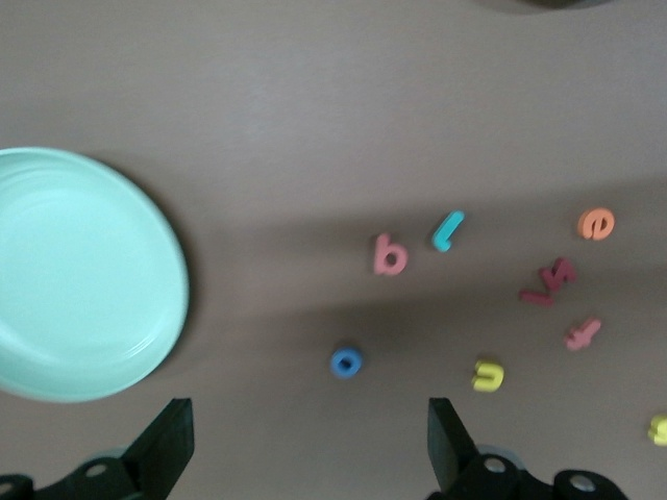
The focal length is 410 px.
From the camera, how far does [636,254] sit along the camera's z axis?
33.8cm

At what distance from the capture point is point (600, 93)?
307 mm

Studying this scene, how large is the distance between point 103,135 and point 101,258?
0.095 meters

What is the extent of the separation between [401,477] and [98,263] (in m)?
0.333

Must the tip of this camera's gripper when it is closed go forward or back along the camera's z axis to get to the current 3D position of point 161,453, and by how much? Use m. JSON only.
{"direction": "back", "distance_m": 0.042}

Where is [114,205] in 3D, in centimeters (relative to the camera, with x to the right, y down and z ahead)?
(-17.1, -3.8, 30.8)

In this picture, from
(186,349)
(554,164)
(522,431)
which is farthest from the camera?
(522,431)

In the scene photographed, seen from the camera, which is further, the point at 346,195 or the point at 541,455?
the point at 541,455

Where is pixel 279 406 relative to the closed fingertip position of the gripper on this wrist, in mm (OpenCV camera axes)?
(-41, 75, 198)

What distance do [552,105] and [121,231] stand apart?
13.71 inches

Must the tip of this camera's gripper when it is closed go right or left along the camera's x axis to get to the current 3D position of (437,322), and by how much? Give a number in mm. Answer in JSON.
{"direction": "right", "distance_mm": 97}

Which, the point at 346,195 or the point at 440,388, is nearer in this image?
the point at 346,195

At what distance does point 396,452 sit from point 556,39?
371 millimetres

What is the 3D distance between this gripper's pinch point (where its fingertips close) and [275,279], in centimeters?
17.9

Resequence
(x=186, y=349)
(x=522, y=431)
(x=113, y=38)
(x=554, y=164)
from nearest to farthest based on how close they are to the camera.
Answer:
(x=113, y=38)
(x=554, y=164)
(x=186, y=349)
(x=522, y=431)

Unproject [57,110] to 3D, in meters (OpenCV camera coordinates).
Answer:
(-0.208, -0.107, 0.299)

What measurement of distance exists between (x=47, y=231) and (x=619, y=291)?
18.67 inches

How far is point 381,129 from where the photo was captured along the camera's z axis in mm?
309

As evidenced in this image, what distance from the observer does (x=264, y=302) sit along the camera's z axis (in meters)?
0.338

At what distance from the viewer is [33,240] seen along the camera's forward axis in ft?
1.031

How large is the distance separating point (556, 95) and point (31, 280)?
43.7 centimetres

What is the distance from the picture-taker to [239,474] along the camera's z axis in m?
0.378

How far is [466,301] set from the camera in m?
0.344

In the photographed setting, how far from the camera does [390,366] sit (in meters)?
0.356

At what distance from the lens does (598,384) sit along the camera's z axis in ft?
1.203

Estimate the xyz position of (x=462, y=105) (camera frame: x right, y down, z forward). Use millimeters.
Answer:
(96, -113, 306)
